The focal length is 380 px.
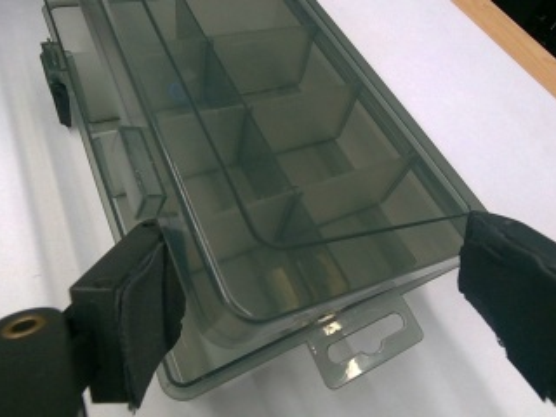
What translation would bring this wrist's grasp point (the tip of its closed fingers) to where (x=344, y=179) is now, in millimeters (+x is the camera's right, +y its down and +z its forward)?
(15, -18, 43)

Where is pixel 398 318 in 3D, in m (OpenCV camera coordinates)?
(0.055, 0.050, 0.170)

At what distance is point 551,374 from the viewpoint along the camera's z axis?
2.68 inches

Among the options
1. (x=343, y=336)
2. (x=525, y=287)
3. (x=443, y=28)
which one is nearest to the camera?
(x=525, y=287)

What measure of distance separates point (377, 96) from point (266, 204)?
8.8 cm

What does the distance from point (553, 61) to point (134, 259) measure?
1.476 feet

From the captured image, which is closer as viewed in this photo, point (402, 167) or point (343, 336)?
point (343, 336)

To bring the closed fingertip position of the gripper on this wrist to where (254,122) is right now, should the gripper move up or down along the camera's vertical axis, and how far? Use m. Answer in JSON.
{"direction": "up", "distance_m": 0.043}

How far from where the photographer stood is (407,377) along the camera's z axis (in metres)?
0.16

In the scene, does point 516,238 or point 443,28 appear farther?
point 443,28

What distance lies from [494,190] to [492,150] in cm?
3.6

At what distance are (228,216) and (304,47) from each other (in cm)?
13.8

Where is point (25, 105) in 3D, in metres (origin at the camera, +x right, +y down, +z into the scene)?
(-0.130, -0.053, 0.197)

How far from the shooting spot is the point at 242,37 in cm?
19.4

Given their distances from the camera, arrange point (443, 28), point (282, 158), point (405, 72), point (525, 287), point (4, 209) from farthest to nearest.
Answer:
point (443, 28), point (405, 72), point (282, 158), point (4, 209), point (525, 287)

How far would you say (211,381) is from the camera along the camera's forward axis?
0.377ft

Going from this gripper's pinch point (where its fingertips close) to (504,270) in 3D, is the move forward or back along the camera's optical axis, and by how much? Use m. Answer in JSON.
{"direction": "back", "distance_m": 0.033}

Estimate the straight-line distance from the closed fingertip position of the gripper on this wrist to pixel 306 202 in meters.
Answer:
0.04

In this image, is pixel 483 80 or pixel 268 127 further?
pixel 483 80

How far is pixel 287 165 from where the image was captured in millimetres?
206

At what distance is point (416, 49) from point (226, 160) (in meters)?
0.20

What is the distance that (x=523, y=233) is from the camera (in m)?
0.08

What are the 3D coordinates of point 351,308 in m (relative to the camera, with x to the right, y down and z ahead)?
(0.025, 0.034, 0.128)

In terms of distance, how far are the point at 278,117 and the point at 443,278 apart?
0.378 ft

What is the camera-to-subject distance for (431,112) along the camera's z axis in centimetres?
25.7

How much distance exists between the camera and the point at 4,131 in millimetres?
187

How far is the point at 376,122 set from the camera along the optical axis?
18.7cm
